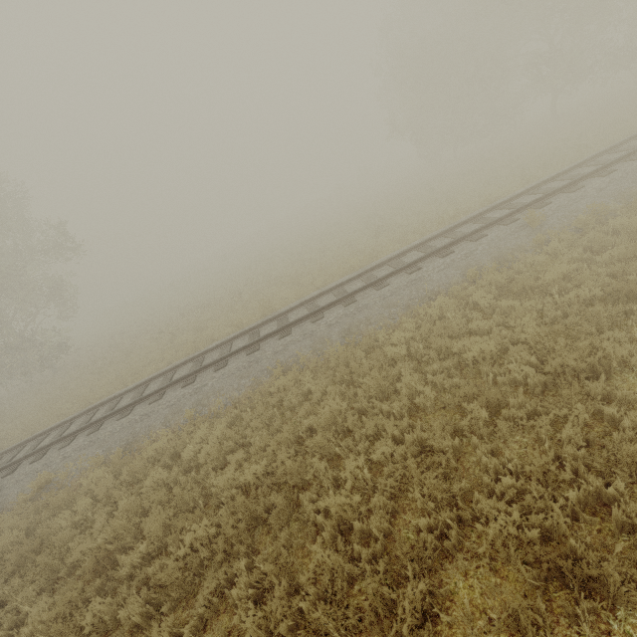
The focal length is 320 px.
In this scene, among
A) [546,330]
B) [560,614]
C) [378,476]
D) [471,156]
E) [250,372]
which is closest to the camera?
[560,614]

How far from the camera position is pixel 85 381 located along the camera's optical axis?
1989 centimetres

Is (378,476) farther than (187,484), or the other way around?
(187,484)

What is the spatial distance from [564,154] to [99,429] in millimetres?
23207

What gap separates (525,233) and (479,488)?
28.0 ft

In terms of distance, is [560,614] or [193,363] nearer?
[560,614]

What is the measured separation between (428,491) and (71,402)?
19050mm

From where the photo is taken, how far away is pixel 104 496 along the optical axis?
25.5ft

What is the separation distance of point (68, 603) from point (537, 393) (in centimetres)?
894

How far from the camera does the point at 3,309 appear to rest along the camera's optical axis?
26.0 m

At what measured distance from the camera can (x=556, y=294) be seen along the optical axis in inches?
288

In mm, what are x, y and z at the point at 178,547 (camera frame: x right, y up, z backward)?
(-2454, -4026, -5590)

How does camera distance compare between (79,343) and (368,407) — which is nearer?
(368,407)

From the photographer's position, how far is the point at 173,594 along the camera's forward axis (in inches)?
182

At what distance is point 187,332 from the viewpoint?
1845cm

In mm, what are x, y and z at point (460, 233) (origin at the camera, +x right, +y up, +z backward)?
(5309, 3185, -11922)

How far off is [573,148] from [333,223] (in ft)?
65.8

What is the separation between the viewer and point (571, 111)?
25594mm

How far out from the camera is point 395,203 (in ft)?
84.2

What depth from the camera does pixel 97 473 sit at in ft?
27.8

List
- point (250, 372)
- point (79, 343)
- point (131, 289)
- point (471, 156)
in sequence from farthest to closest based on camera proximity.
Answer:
point (131, 289) → point (79, 343) → point (471, 156) → point (250, 372)

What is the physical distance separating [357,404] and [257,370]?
4.01 m

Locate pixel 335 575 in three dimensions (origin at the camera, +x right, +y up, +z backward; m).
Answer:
(0.22, -3.23, -4.00)
